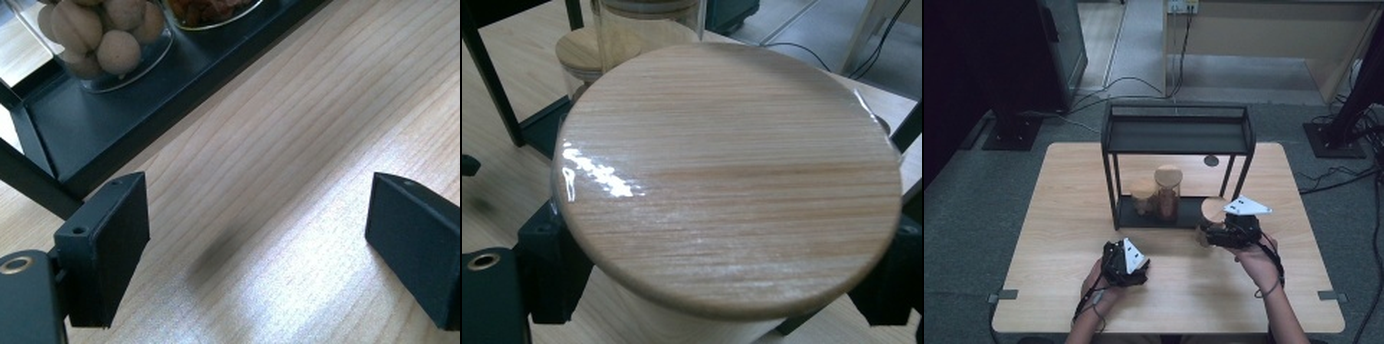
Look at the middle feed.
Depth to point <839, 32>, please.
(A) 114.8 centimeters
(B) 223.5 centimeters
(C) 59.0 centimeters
(B)

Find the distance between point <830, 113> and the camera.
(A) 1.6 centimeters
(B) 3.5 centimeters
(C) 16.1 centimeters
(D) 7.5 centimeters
(D)

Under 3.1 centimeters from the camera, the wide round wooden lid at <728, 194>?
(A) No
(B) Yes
(A)

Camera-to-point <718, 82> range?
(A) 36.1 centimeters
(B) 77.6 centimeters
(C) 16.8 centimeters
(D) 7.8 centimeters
(D)

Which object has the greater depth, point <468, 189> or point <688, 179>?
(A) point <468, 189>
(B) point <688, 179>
(A)

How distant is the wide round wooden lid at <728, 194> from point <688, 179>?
0.8 centimeters

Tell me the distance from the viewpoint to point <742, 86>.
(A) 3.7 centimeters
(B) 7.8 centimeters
(B)

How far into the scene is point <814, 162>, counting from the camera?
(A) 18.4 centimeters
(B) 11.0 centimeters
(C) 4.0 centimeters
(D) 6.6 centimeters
(D)

